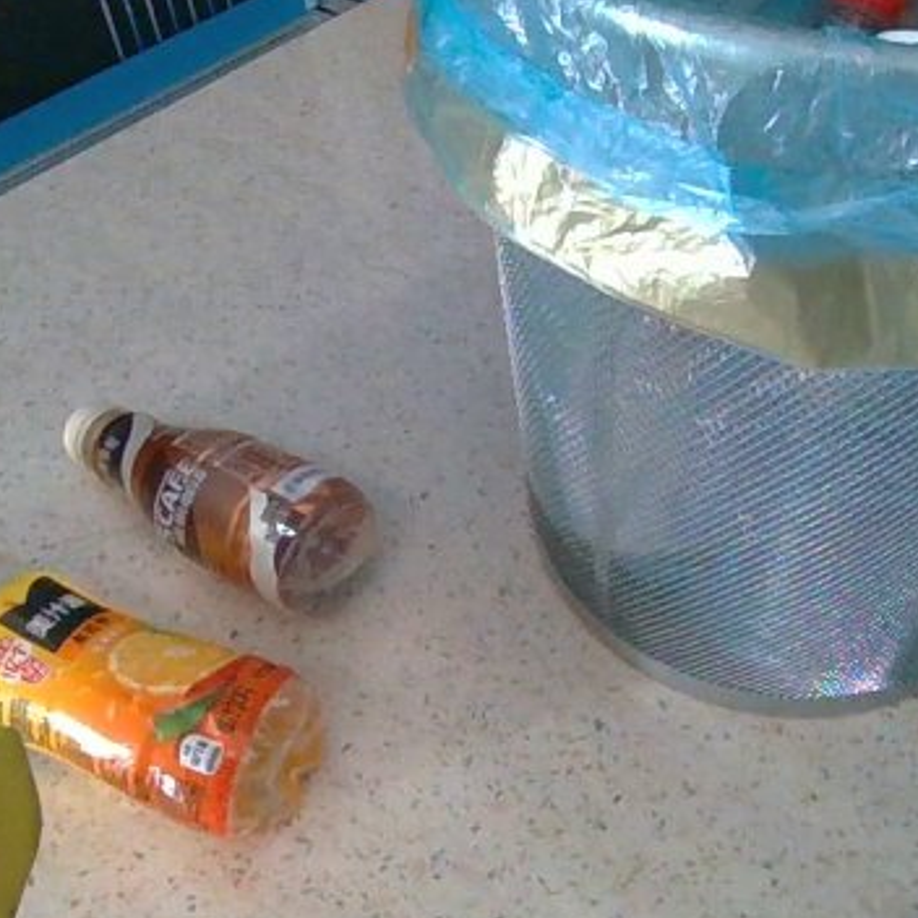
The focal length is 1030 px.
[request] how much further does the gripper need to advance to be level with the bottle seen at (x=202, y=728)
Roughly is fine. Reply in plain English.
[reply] The approach depth from the fingertips to the bottle seen at (x=202, y=728) is about 0.18 metres.
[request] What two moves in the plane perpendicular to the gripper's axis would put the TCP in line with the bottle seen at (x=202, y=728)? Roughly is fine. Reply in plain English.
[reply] In the gripper's frame, pointing the fingers straight at the bottle seen at (x=202, y=728) calls for a shift of 0.10 metres to the left and 0.17 metres down.
